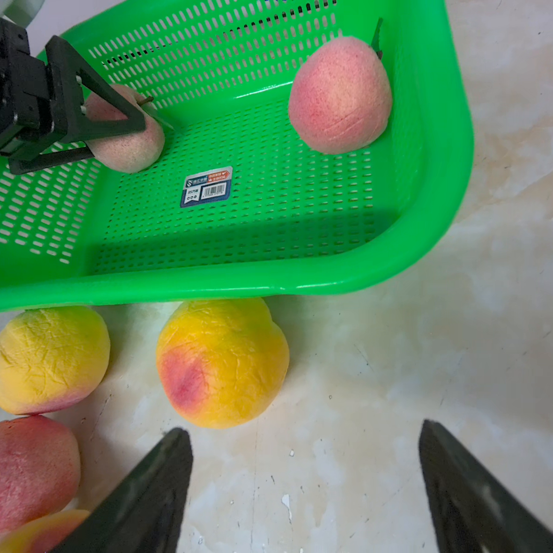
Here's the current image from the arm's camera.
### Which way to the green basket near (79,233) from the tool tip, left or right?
left

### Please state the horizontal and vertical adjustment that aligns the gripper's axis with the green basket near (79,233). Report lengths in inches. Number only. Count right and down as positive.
(-9.1, 0.9)

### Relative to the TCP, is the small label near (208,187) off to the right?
no

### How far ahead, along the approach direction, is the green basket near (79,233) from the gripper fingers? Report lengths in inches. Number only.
9.1

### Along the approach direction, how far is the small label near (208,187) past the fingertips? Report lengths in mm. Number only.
242

